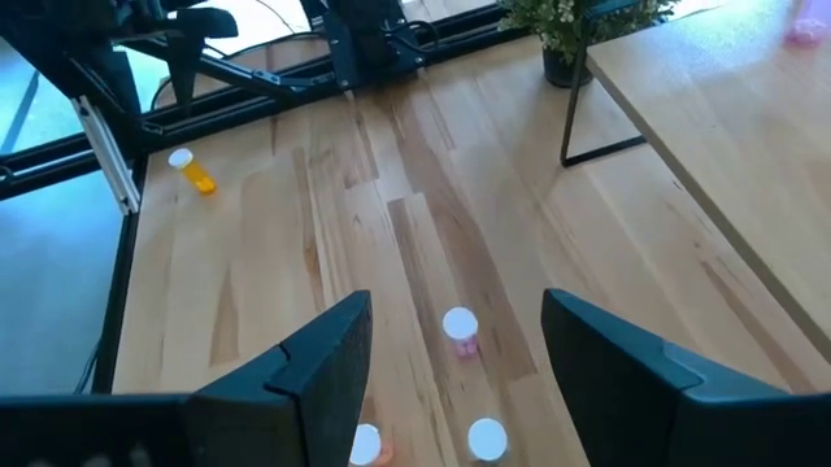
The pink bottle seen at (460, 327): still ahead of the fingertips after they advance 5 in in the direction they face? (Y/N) Y
